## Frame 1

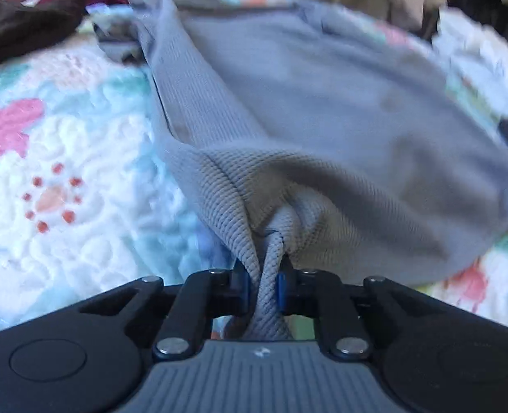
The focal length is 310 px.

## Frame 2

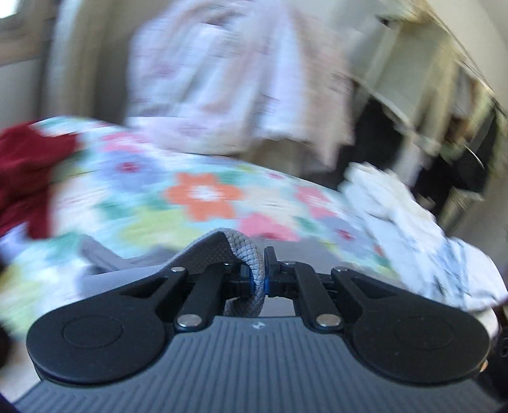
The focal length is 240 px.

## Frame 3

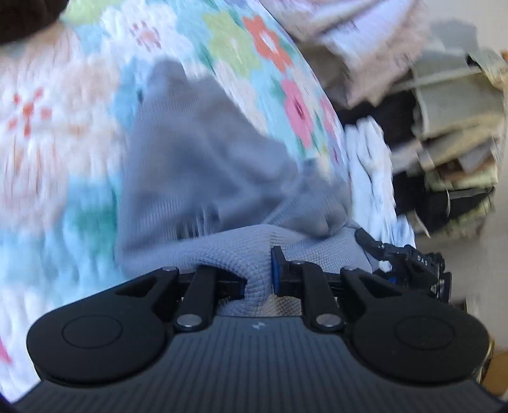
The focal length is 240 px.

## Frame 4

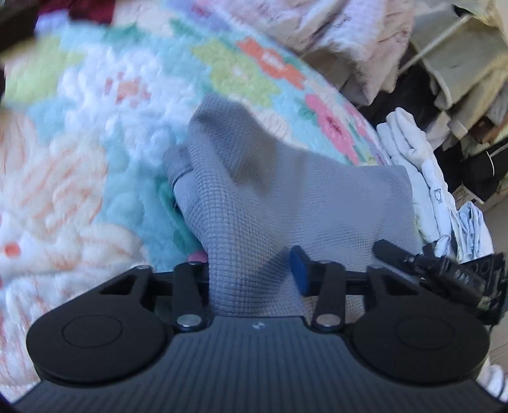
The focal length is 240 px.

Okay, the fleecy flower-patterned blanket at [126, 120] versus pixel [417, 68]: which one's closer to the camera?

the fleecy flower-patterned blanket at [126, 120]

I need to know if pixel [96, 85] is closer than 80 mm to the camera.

no

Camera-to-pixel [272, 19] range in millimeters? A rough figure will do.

about 497 mm

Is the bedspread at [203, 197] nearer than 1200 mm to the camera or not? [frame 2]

yes

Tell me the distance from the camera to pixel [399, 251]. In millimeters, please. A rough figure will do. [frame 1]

about 173 mm

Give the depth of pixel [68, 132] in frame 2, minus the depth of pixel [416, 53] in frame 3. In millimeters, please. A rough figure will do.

-264 mm

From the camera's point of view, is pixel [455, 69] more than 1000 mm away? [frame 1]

no

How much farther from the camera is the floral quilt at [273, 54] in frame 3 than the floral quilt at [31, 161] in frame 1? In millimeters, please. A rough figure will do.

270 mm

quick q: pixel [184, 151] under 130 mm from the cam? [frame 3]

no

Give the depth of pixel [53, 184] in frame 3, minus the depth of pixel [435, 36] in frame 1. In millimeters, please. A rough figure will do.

-626 mm

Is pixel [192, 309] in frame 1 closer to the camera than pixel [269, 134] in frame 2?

yes

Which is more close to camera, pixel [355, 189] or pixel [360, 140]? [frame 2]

pixel [355, 189]

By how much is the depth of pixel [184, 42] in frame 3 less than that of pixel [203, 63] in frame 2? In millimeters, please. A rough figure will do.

404 mm

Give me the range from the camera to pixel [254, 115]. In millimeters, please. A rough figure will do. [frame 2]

about 727 mm

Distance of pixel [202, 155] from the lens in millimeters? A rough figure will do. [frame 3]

about 177 mm

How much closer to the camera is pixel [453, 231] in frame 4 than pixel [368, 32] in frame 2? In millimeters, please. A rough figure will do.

562 mm

